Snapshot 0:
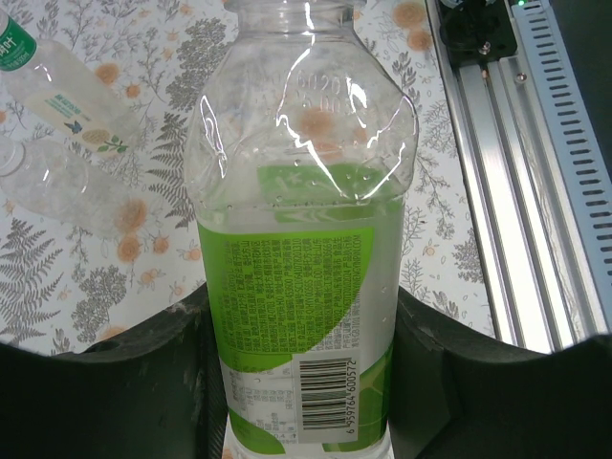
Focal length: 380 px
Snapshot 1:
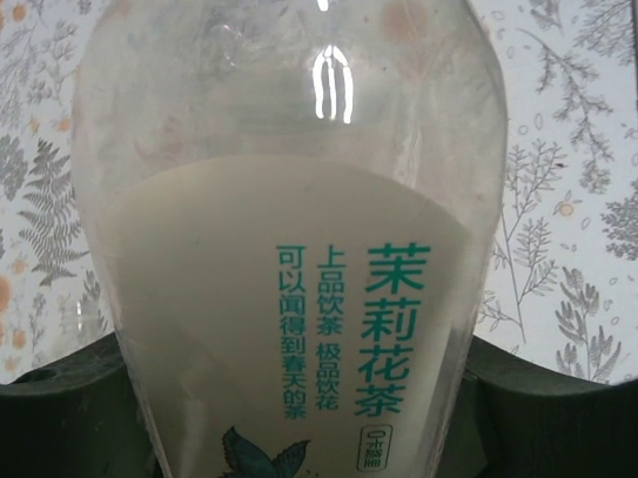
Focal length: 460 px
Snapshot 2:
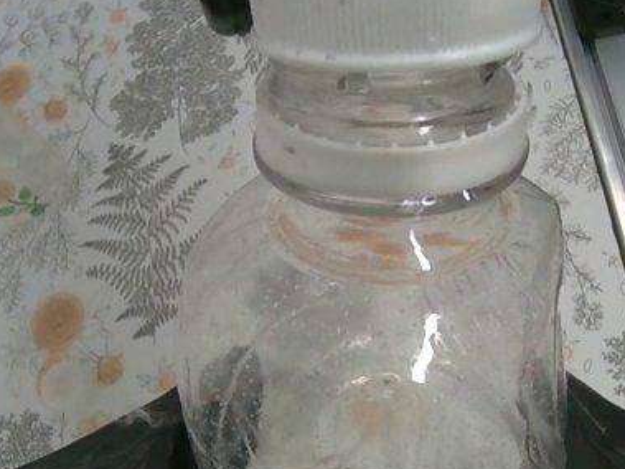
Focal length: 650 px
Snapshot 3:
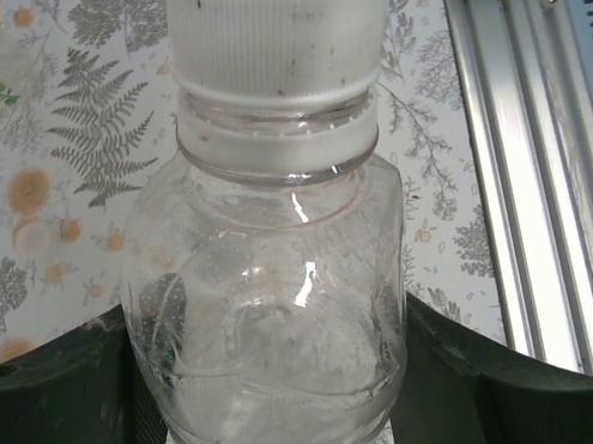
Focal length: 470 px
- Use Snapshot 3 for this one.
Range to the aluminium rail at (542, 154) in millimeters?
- The depth is 359 mm.
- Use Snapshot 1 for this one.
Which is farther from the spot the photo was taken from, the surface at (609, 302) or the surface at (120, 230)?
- The surface at (609, 302) is more distant.
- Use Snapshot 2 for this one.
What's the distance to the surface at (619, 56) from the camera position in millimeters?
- 417 mm from the camera.
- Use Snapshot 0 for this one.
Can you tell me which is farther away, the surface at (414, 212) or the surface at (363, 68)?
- The surface at (414, 212), by depth.
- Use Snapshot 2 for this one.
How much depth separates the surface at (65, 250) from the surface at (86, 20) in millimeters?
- That's about 85 mm.
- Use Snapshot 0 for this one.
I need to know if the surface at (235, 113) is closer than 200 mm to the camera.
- Yep
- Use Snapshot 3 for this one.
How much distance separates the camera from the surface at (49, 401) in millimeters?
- Roughly 63 mm.
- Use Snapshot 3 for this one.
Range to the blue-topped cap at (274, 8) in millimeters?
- Depth: 53 mm.
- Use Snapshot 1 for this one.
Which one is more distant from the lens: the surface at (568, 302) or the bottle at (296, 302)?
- The surface at (568, 302) sits farther back.
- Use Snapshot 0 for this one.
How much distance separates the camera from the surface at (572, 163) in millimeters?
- Close to 367 mm.
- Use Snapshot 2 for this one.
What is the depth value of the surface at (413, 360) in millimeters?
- I'd estimate 76 mm.
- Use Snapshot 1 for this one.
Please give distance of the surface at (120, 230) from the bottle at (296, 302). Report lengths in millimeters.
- Best guess: 26 mm.
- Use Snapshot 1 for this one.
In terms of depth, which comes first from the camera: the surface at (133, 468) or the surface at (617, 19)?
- the surface at (133, 468)
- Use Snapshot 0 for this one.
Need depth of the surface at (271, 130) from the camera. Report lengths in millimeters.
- About 78 mm from the camera.
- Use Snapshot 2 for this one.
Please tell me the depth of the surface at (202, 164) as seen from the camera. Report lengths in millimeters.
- 476 mm or so.
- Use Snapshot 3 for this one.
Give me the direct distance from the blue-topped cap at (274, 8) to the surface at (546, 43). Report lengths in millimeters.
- Roughly 397 mm.
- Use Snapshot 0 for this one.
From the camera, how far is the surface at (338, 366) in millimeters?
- Looks like 93 mm.
